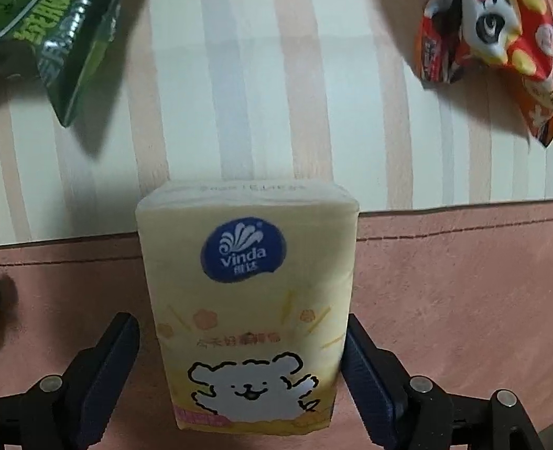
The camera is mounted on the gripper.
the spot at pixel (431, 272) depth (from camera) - 5.5 inches
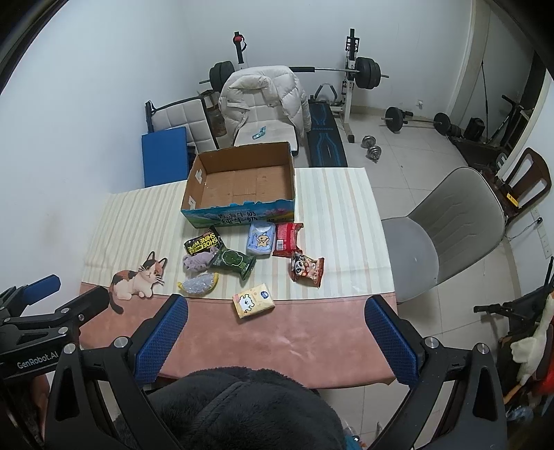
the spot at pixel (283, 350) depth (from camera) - 18.7 inches
